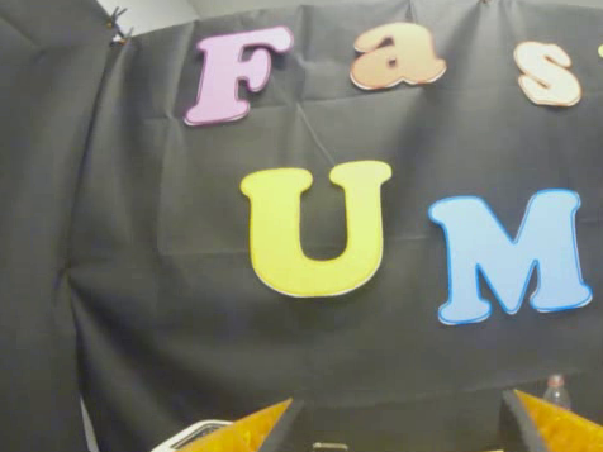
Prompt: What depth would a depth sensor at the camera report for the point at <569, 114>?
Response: ~35.6 in.

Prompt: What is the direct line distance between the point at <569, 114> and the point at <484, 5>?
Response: ~21.0 in.

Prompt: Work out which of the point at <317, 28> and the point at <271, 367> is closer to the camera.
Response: The point at <271, 367>.

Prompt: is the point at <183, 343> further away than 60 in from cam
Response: No.

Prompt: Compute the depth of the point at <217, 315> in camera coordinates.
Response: ~37.0 in.

